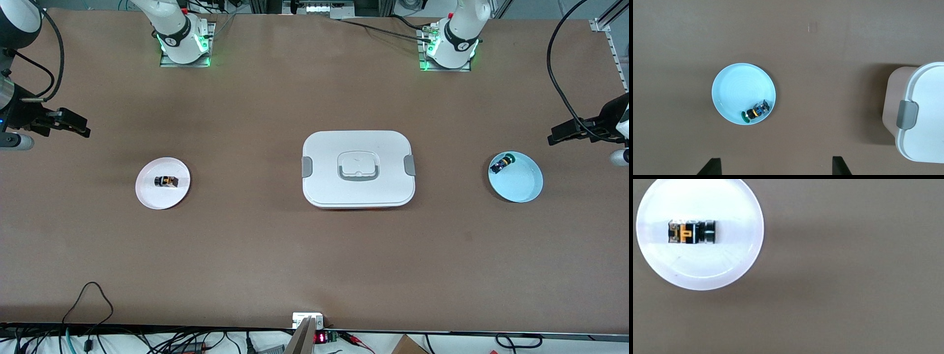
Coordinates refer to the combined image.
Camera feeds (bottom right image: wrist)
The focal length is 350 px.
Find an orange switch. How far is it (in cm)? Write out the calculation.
Position in the image: (692, 232)
Opposite edges: (667, 232), (715, 232)
Apparent size = 715 − 667 = 48 px
True size ≈ 6.7 cm
Depth = focal length × true size / apparent size = 350 × 6.7 / 48 = 48.9 cm
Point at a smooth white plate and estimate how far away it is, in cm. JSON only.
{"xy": [663, 268], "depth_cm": 52.8}
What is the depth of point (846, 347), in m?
0.552
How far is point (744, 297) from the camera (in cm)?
54.0
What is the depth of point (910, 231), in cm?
52.0
